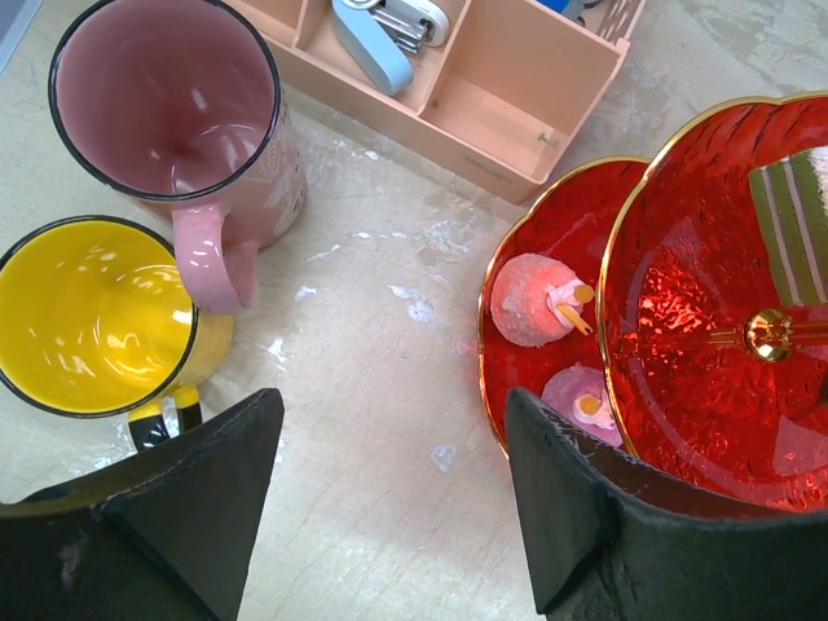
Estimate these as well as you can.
Imagine sliding the pink mug at (168, 106) to where the pink sweet at (524, 320) is: how far left/right, up/down and forward/back does it go, by the camera's axes? Answer in millimetres. right 189, down 110, forward 36
Which is it in the photo: is the pink sweet to the left or to the right of the yellow mug at (105, 335)? right
To reach the pink mug at (168, 106) in this image, which way should the yellow mug at (105, 335) go vertically? up
